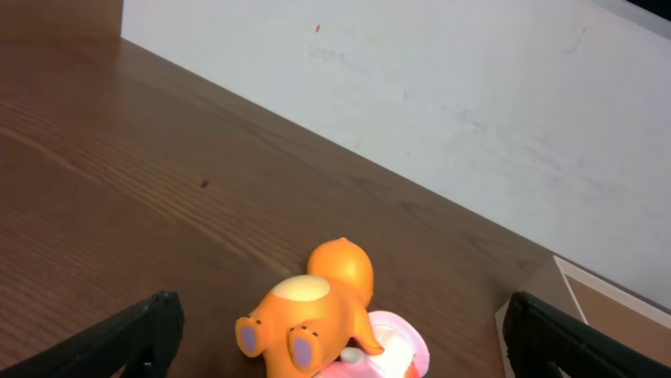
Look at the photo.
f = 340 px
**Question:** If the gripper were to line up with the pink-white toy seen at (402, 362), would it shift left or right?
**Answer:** Right

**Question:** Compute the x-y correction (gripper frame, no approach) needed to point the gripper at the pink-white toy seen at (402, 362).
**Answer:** 1.8 inches to the right and 5.5 inches down

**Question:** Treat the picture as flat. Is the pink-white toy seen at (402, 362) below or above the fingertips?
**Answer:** Below

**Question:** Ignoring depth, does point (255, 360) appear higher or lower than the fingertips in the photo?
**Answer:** Lower

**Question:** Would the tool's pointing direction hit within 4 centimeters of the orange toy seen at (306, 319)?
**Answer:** No

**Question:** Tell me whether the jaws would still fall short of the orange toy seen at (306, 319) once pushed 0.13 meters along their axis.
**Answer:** No

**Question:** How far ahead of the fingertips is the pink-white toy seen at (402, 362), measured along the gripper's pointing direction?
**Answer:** Around 3.5 inches

